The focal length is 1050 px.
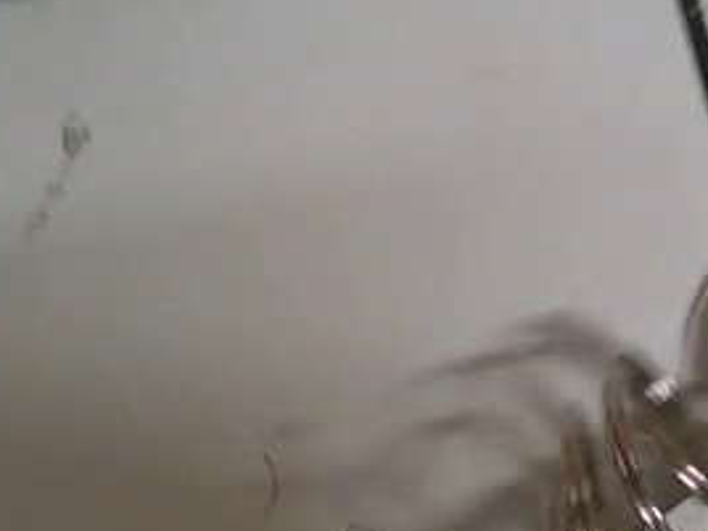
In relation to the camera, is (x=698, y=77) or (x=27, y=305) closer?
(x=27, y=305)

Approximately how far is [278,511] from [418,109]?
49mm

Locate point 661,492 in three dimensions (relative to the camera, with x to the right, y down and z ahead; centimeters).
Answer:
(3.7, 2.7, 12.1)

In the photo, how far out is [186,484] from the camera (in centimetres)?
11.0

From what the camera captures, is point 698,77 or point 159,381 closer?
point 159,381

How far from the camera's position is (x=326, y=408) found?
0.115 metres

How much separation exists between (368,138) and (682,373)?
4.8cm

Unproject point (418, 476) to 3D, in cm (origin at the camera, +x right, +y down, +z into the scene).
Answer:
(0.7, 2.4, 11.6)

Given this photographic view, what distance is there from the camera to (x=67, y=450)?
10.8 centimetres

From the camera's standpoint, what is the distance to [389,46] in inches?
4.92

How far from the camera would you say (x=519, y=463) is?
0.119m

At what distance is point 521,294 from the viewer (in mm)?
123

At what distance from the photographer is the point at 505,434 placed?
0.119 metres

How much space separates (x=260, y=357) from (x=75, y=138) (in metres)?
0.030

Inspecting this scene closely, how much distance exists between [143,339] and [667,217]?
6.5cm

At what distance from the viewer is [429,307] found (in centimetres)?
12.0

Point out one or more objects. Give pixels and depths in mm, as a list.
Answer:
- tiles [257,212]: 117 mm
